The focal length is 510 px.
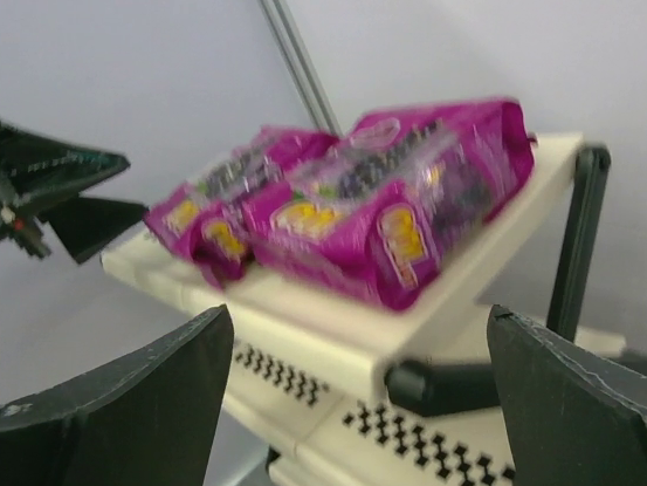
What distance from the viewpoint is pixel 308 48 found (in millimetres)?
791

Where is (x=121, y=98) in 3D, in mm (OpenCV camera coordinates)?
(-266, -190, 696)

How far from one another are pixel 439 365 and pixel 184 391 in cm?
15.2

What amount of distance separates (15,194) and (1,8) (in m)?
0.37

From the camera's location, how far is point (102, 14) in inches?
26.26

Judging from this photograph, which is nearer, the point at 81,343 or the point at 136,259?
the point at 136,259

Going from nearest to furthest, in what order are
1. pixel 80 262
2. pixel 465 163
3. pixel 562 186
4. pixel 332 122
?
pixel 465 163 < pixel 562 186 < pixel 80 262 < pixel 332 122

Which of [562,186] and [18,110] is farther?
[18,110]

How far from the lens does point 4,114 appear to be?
63.1 cm

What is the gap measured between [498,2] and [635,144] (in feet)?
0.66

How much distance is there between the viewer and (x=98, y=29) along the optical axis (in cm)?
66.8

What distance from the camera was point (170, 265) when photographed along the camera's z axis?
1.591 ft

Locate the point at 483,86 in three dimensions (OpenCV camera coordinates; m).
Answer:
(0.188, -0.183, 0.582)

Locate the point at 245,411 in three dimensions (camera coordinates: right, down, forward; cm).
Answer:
(-9.0, 19.5, 58.7)

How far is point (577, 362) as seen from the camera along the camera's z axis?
0.304 ft

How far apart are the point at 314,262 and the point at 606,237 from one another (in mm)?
445

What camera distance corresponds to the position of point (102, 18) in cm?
66.8

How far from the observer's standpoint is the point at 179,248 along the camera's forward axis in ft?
1.27

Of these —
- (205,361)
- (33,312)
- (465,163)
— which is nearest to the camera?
(205,361)

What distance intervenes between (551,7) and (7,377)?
773 mm

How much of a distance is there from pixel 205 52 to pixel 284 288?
51.8 centimetres

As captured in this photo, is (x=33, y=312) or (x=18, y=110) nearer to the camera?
(x=18, y=110)

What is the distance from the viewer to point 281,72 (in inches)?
32.08
